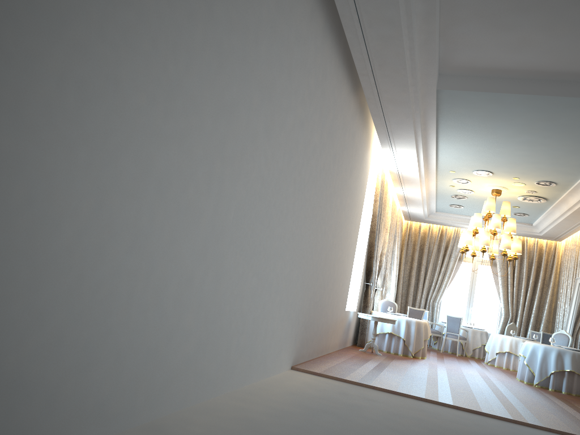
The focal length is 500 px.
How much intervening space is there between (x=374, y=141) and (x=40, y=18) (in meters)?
8.87

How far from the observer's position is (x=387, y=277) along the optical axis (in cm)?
1425

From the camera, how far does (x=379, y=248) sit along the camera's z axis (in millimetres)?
12236

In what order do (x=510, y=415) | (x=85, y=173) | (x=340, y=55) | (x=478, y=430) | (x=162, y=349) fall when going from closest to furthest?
(x=85, y=173) < (x=162, y=349) < (x=478, y=430) < (x=510, y=415) < (x=340, y=55)

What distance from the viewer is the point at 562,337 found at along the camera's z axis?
37.5 feet

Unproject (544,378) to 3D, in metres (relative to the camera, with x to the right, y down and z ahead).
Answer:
(5.03, 3.19, 9.95)

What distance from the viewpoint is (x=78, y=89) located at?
90.7 inches

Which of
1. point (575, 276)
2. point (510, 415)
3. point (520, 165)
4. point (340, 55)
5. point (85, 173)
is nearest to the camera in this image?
point (85, 173)

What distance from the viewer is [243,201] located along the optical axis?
169 inches

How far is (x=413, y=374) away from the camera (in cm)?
824

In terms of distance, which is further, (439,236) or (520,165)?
(439,236)

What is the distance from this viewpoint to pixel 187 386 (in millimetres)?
3784

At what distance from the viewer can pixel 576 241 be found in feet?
48.0

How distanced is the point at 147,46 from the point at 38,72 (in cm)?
79

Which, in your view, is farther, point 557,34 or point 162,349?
point 557,34

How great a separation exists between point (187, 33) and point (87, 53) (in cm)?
92

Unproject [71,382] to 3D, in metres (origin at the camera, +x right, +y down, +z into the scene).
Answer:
(-1.10, 0.83, 2.54)

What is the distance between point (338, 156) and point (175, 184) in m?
4.55

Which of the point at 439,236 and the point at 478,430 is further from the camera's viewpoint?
the point at 439,236

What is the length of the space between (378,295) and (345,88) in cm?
797

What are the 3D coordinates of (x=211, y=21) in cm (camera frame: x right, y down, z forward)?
(-53, -131, 337)

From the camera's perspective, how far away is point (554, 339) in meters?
10.8

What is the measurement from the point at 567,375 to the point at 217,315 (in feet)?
27.8
